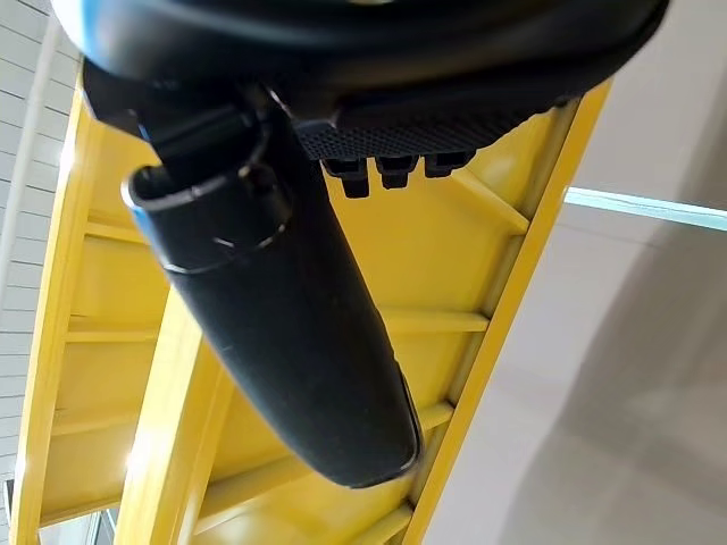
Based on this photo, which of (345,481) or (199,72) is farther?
(345,481)

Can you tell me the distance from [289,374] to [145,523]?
0.091 meters

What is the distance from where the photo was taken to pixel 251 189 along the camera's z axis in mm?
52

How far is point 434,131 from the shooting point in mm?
61

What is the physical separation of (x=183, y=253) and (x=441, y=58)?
48 millimetres

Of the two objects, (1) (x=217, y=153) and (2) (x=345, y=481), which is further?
(2) (x=345, y=481)

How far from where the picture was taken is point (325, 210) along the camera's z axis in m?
0.062

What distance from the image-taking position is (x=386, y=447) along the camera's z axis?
0.080 m

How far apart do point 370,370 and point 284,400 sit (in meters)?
0.018

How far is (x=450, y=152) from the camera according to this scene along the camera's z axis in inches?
2.96

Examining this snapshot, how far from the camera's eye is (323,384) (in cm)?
6.8

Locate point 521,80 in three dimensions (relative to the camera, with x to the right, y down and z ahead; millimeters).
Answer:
(23, -29, 49)

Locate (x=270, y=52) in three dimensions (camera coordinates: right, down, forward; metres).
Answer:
(-0.012, -0.030, 0.045)

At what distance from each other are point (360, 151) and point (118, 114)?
4.0 centimetres

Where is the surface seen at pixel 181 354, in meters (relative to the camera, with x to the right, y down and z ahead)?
(-0.053, 0.021, 0.101)

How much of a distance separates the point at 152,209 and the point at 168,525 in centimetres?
11.0

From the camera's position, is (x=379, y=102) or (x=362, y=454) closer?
(x=379, y=102)

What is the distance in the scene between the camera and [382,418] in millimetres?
77

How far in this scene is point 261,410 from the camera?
0.234ft

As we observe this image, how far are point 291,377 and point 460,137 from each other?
0.181 feet

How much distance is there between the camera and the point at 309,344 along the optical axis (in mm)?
64
